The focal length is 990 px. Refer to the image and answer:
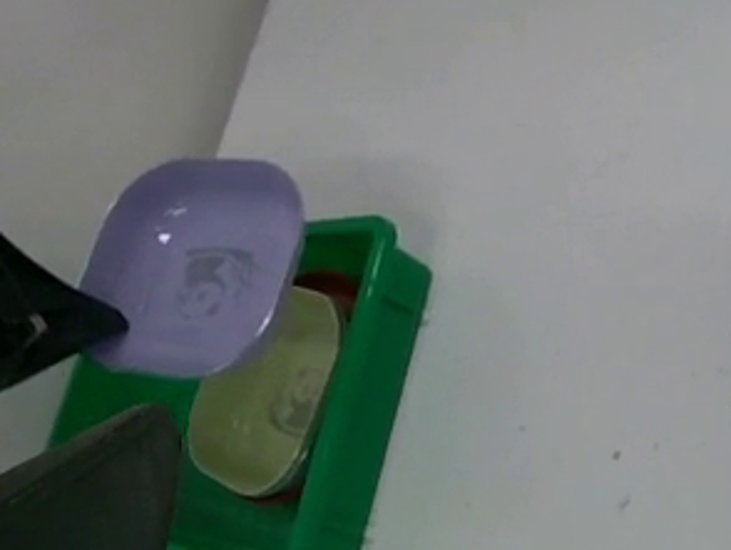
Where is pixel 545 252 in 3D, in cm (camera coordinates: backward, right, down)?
(-60.6, 11.3, -1.4)

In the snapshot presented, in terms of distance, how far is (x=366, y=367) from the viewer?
626 millimetres

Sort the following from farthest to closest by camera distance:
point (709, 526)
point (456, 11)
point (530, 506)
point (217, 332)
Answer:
point (456, 11) > point (217, 332) > point (530, 506) > point (709, 526)

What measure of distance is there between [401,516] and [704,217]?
261 mm

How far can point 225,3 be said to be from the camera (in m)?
1.051

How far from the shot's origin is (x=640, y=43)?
612 mm

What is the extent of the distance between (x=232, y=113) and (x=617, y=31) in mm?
455

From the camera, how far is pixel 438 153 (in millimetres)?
722

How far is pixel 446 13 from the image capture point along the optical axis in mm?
781

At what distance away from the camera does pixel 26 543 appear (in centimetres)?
10.5

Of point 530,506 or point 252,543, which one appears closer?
point 530,506

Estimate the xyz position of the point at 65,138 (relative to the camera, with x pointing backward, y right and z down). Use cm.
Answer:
(-93.5, -26.9, -12.4)

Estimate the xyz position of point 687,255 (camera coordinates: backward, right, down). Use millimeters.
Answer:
(-525, 177, -11)

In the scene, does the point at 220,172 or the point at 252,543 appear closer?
the point at 220,172

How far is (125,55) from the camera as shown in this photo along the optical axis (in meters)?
0.977

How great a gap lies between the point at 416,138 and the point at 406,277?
145 millimetres

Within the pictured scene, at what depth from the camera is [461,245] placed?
26.21 inches

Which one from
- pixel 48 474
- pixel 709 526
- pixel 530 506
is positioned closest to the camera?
pixel 48 474

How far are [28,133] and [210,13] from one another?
23.5 cm

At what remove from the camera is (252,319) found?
57.8 cm

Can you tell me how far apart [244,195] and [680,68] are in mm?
278

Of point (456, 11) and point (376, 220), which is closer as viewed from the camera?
point (376, 220)

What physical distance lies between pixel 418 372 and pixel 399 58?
287 millimetres
